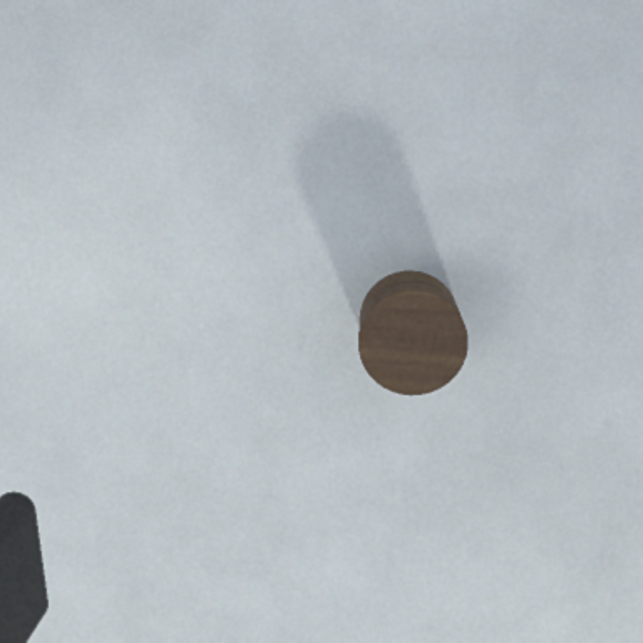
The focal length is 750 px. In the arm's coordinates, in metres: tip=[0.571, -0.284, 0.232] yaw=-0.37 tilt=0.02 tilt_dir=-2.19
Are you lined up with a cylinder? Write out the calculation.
Cylinder: pixel (411, 334)
Going straight down, the gripper lands at: (369, 280)
Gap right in the picture ≈ 0.015 m
Gap up in the picture ≈ -0.012 m
Picture right, in the arm's axes = (cos(yaw), sin(yaw)) = (cos(-0.37), sin(-0.37)) = (0.932, -0.362)
Picture up, in the arm's axes = (-sin(yaw), cos(yaw)) = (0.362, 0.932)
Move = gap right × picture right + gap up × picture up = 0.015 × (0.932, -0.362) + (-0.012) × (0.362, 0.932) = (0.010, -0.017) m
New position = tip + move = (0.571, -0.284) + (0.010, -0.017) = (0.581, -0.301) m
Length of the move = √(0.010² + (-0.017)²) = 0.01972 m
Lined up (within 0.02 m)? 0.01972 < 0.02, so yes
